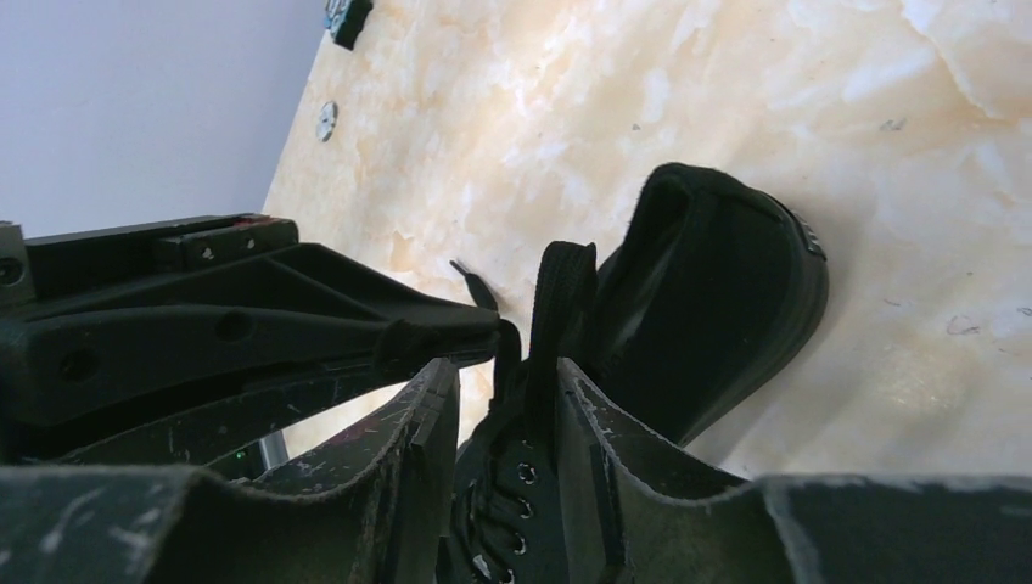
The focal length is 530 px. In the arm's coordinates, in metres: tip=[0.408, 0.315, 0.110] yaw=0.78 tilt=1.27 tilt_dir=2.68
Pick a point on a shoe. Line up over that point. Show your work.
Shoe: at (682, 325)
Where the gripper would land: (669, 387)
Error right in the image ≈ 0.038 m
Error up in the image ≈ 0.012 m
Image right, in the arm's axes = (cos(yaw), sin(yaw)) = (cos(0.78), sin(0.78)) = (0.711, 0.703)
Image up, in the arm's axes = (-sin(yaw), cos(yaw)) = (-0.703, 0.711)
Move = error right × image right + error up × image up = 0.038 × (0.711, 0.703) + 0.012 × (-0.703, 0.711) = (0.019, 0.035) m
New position = tip + move = (0.408, 0.315) + (0.019, 0.035) = (0.427, 0.350) m
Distance to move = √(0.019² + 0.035²) = 0.040 m
Lined up before the move (within 0.02 m)? 0.040 ≥ 0.02, so no
